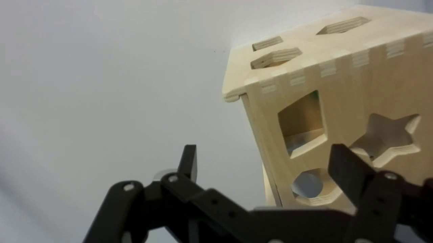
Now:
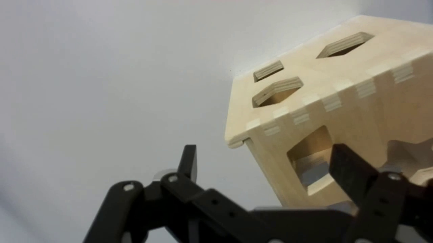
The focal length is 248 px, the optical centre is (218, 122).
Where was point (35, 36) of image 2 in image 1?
[25, 18]
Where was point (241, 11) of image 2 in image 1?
out of view
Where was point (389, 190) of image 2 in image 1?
on the gripper
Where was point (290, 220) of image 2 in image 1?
on the gripper
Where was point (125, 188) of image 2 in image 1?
on the gripper
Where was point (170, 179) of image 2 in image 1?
on the gripper
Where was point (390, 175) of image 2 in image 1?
on the gripper
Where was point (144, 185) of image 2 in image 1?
on the gripper
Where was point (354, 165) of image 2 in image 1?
on the gripper
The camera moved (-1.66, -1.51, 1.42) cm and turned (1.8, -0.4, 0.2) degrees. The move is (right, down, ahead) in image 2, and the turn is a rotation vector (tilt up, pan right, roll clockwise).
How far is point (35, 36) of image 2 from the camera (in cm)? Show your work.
Same point in image 1: (25, 18)
Lens distortion: small
Corrected for the turn = (25, 18) rotated by (-1.8, 0.4, -0.2) degrees = (30, 28)
Parallax in y = 28 − 36 = -8 px, too small to triangulate
Depth by eye ≈ 28.8 cm
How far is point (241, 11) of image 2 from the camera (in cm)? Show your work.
Same point in image 1: out of view, so can't triangulate
Depth by eye ≈ 25.3 cm
